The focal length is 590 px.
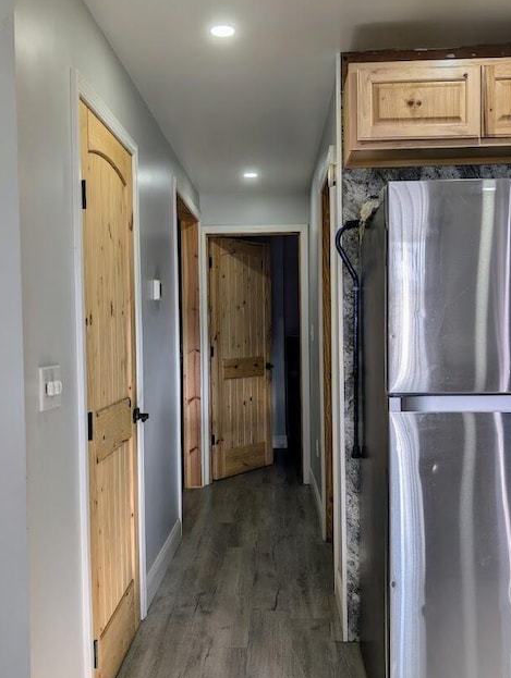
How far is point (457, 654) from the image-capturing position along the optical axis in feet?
5.60

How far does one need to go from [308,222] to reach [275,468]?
7.51 feet

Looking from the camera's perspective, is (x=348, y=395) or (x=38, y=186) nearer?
(x=38, y=186)

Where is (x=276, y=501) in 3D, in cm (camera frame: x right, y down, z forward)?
(16, 125, 451)

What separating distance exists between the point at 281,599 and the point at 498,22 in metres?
2.66

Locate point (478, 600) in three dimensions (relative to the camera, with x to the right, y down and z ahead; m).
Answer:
(0.65, 0.76, 1.70)

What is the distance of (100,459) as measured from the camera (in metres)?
2.15

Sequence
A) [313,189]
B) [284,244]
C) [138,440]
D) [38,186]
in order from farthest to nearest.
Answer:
1. [284,244]
2. [313,189]
3. [138,440]
4. [38,186]

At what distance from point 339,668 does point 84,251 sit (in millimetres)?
1867

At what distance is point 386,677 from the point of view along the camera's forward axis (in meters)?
1.77

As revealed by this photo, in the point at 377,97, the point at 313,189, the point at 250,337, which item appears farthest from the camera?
the point at 250,337

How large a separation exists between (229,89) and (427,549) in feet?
7.20

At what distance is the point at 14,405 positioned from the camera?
148 cm

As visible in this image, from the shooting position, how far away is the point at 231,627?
2639 millimetres

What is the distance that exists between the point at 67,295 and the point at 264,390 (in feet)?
12.7

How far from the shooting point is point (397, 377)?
1.72 m

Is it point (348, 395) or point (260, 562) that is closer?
point (348, 395)

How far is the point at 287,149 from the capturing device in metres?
3.80

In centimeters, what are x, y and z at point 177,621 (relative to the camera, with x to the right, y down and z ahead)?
(-36, 130, 270)

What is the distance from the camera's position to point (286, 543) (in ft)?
11.9

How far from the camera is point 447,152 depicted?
228 cm

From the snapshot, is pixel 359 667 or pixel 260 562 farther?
pixel 260 562

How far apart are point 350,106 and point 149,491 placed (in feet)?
6.54
